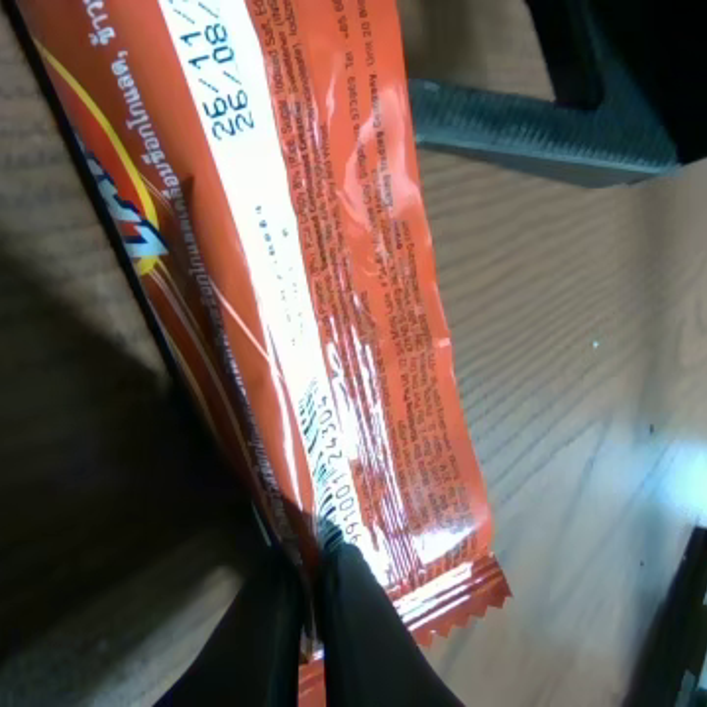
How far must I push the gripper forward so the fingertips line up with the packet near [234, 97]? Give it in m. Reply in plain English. The forward offset of the packet near [234, 97] from the gripper's fingertips along the gripper's axis is 0.007 m.
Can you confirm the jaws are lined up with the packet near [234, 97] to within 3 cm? no
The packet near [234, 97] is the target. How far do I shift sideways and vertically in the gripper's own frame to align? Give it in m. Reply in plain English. The sideways and vertical offset from the gripper's axis to the packet near [234, 97] is 0.007 m to the left and 0.067 m up.
